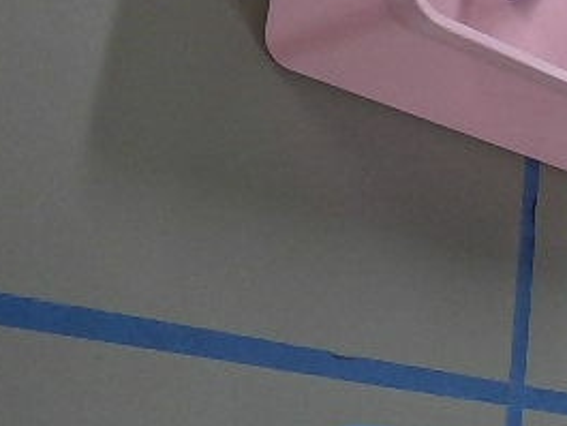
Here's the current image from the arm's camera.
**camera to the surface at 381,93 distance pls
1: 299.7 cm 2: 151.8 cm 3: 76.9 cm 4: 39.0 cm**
4

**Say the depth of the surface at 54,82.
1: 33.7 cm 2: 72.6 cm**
1

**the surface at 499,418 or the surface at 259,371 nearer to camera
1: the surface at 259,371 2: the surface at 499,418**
1

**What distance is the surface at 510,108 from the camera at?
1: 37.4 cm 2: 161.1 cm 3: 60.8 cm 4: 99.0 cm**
1

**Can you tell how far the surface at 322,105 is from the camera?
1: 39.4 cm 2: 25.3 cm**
1

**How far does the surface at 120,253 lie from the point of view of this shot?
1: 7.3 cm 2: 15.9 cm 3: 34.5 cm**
3

